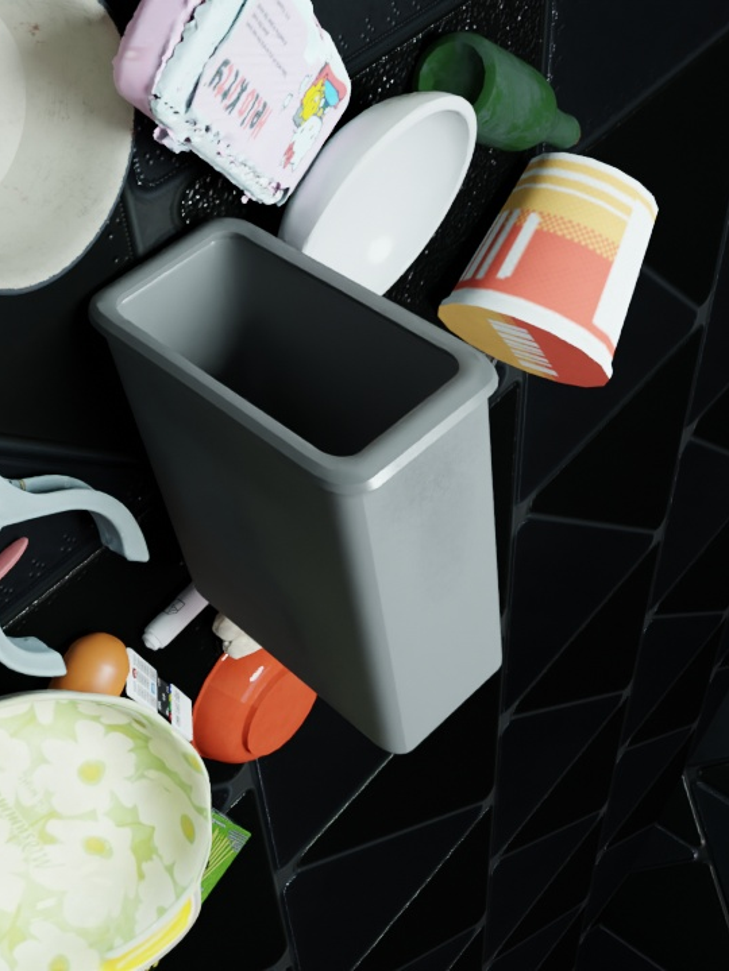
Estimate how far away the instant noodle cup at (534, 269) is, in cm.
84.7
